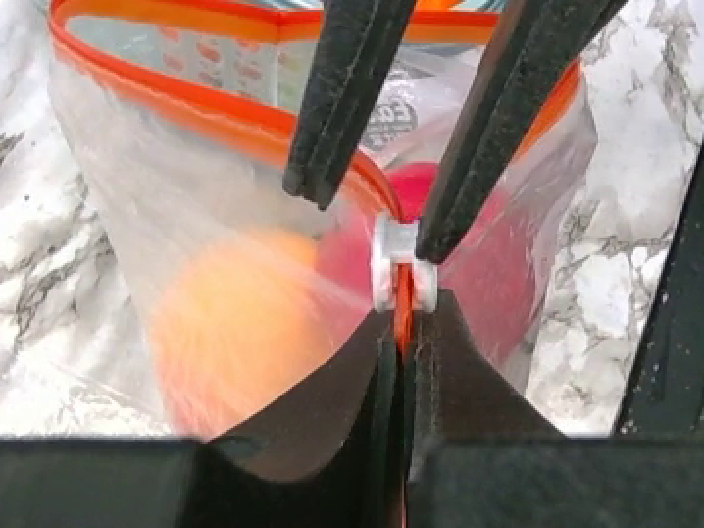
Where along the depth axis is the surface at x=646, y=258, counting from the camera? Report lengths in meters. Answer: About 0.473 m.
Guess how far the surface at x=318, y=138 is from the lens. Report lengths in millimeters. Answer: The depth is 101 mm.
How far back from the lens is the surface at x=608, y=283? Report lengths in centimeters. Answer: It's roughly 46.1 cm from the lens.
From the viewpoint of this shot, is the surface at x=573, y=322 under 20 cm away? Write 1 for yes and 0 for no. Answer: 0
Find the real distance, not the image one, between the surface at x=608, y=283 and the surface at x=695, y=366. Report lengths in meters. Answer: Straight line: 0.070 m.
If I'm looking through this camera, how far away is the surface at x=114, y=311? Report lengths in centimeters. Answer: Approximately 42.0 cm.
